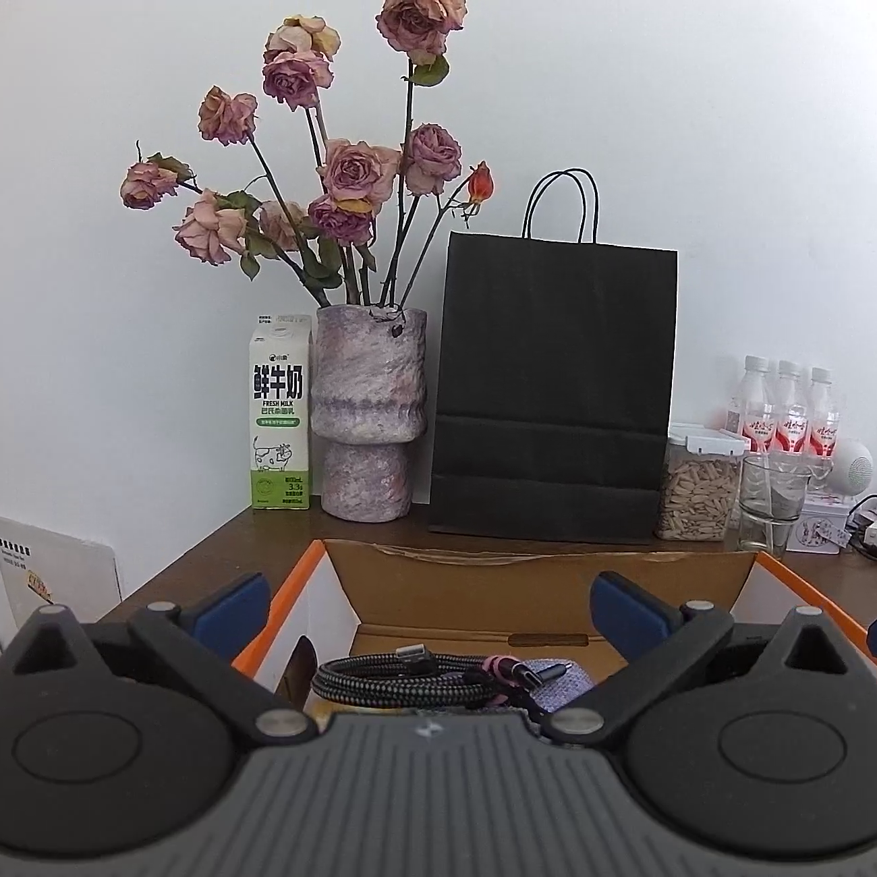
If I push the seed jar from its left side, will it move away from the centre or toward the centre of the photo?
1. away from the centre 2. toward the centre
1.
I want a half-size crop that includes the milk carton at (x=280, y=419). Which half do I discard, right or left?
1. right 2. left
1.
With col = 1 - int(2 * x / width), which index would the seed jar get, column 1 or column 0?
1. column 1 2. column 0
2.
